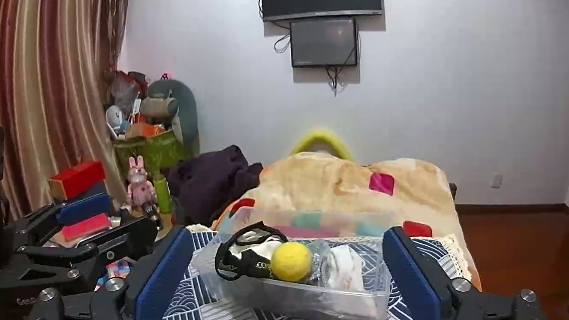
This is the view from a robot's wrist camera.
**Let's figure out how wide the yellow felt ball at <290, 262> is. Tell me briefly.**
1.8 inches or so.

